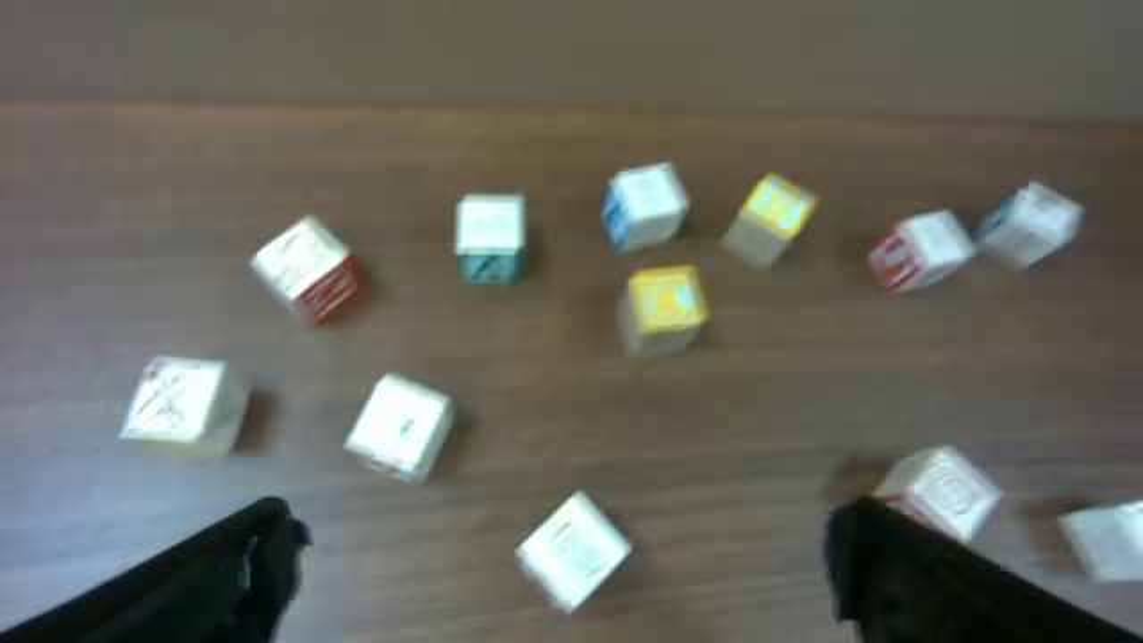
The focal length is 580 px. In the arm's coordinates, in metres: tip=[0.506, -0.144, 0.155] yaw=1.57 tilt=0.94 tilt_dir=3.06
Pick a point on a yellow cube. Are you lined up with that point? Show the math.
Yellow cube: at (663, 306)
Where the gripper would land if lowered straight down: (527, 586)
Gap right in the picture ≈ 0.056 m
Gap up in the picture ≈ 0.117 m
Picture right, in the arm's axes = (cos(yaw), sin(yaw)) = (cos(1.57), sin(1.57)) = (0.001, 1.000)
Picture up, in the arm's axes = (-sin(yaw), cos(yaw)) = (-1.000, 0.001)
Move = gap right * picture right + gap up * picture up = 0.056 * (0.001, 1.000) + 0.117 * (-1.000, 0.001) = (-0.117, 0.056) m
Goal = tip + move = (0.506, -0.144) + (-0.117, 0.056) = (0.389, -0.088) m
Distance to move = sqrt((-0.117)^2 + 0.056^2) = 0.130 m
Lined up (within 0.02 m)? 0.130 >= 0.02, so no
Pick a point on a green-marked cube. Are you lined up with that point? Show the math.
Green-marked cube: at (488, 236)
Where the gripper would land if lowered straight down: (527, 586)
Gap right in the picture ≈ -0.026 m
Gap up in the picture ≈ 0.149 m
Picture right, in the arm's axes = (cos(yaw), sin(yaw)) = (cos(1.57), sin(1.57)) = (0.001, 1.000)
Picture up, in the arm's axes = (-sin(yaw), cos(yaw)) = (-1.000, 0.001)
Move = gap right * picture right + gap up * picture up = -0.026 * (0.001, 1.000) + 0.149 * (-1.000, 0.001) = (-0.149, -0.026) m
Goal = tip + move = (0.506, -0.144) + (-0.149, -0.026) = (0.357, -0.170) m
Distance to move = sqrt((-0.149)^2 + (-0.026)^2) = 0.151 m
Lined up (within 0.02 m)? 0.151 >= 0.02, so no
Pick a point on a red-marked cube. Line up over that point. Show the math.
Red-marked cube: at (308, 272)
Where the gripper would land if lowered straight down: (527, 586)
Gap right in the picture ≈ -0.104 m
Gap up in the picture ≈ 0.124 m
Picture right, in the arm's axes = (cos(yaw), sin(yaw)) = (cos(1.57), sin(1.57)) = (0.001, 1.000)
Picture up, in the arm's axes = (-sin(yaw), cos(yaw)) = (-1.000, 0.001)
Move = gap right * picture right + gap up * picture up = -0.104 * (0.001, 1.000) + 0.124 * (-1.000, 0.001) = (-0.124, -0.104) m
Goal = tip + move = (0.506, -0.144) + (-0.124, -0.104) = (0.382, -0.248) m
Distance to move = sqrt((-0.124)^2 + (-0.104)^2) = 0.162 m
Lined up before the move (within 0.02 m)? 0.162 >= 0.02, so no
